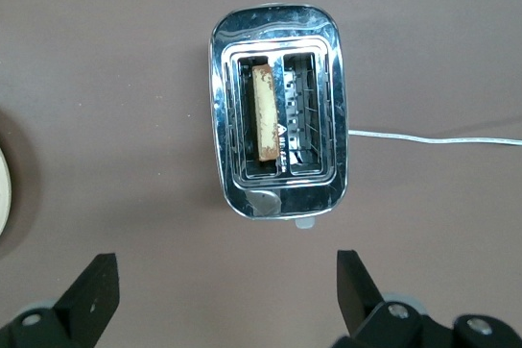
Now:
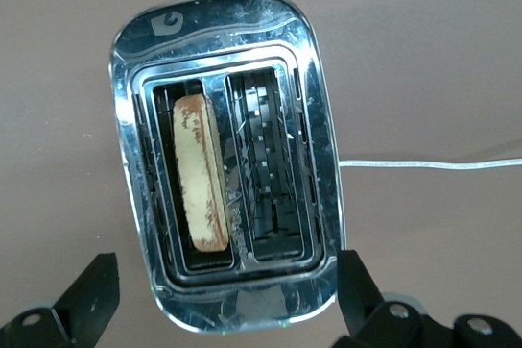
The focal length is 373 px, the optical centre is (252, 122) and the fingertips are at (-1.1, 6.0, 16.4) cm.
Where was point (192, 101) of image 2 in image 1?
[265, 66]
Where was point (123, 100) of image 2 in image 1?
[218, 65]
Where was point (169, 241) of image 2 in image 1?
[237, 157]
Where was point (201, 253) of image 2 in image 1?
[258, 165]
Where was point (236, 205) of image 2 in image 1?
[282, 136]
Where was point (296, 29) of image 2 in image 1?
[329, 29]
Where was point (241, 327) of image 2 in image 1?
[277, 216]
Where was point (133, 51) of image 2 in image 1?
[228, 34]
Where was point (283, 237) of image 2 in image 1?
[307, 165]
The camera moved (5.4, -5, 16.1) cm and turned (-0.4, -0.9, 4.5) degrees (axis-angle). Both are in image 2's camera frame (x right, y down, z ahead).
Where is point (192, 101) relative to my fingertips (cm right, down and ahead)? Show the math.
Same point in image 1: (265, 66)
Lens distortion: small
With the camera's turn undone = (265, 66) rotated by (0.4, 0.9, -4.5) degrees = (266, 62)
Parallax in x = 266 - 192 = 74 px
Pixels from centre = 266 - 252 = 14 px
Depth = (focal length · move right - pixels from centre · move ahead) / parallax = (373 · 5.4 - 14 · 16.1) / 74 = (2014.2 - 225.4) / 74 = 1788.8 / 74 = 24.2 cm
Right of the camera = (x - centre x) · depth / focal length = (192 - 252) · 24.2 / 373 = -3.9 cm
Down from the camera = (y - centre y) · depth / focal length = (101 - 122) · 24.2 / 373 = -1.4 cm
Offset = (right, down, depth) - fingertips = (-3.9, -1.4, 24.2) - (-1.1, 6.0, 16.4) = (-2.8, -7.4, 7.8) cm
Is that point where the fingertips would close? no
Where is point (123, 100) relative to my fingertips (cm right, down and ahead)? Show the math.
Same point in image 1: (218, 65)
Lens distortion: small
With the camera's turn undone = (218, 65) rotated by (0.4, 0.9, -4.5) degrees = (219, 65)
Parallax in x = 219 - 123 = 96 px
Pixels from centre = 219 - 252 = -33 px
Depth = (focal length · move right - pixels from centre · move ahead) / parallax = (373 · 5.4 - (-33) · 16.1) / 96 = (2014.2 - (-531.3)) / 96 = 2545.5 / 96 = 26.5 cm
Right of the camera = (x - centre x) · depth / focal length = (123 - 252) · 26.5 / 373 = -9.2 cm
Down from the camera = (y - centre y) · depth / focal length = (100 - 122) · 26.5 / 373 = -1.6 cm
Offset = (right, down, depth) - fingertips = (-9.2, -1.6, 26.5) - (-1.1, 6.0, 16.4) = (-8.1, -7.6, 10.1) cm
Is that point where the fingertips would close? no
